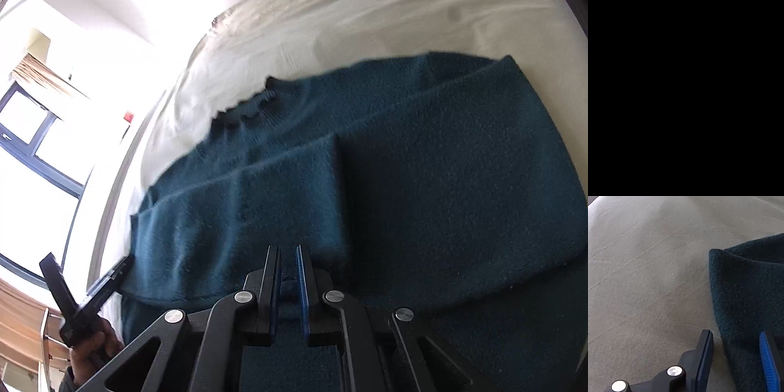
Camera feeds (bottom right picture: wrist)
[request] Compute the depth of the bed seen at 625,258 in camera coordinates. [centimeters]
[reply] 18.8
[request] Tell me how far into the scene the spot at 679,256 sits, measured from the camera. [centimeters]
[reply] 18.0
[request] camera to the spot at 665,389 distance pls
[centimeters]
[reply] 6.9
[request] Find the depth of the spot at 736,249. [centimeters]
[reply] 17.0
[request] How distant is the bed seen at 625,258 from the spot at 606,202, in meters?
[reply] 0.194
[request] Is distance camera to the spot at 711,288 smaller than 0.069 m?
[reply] no
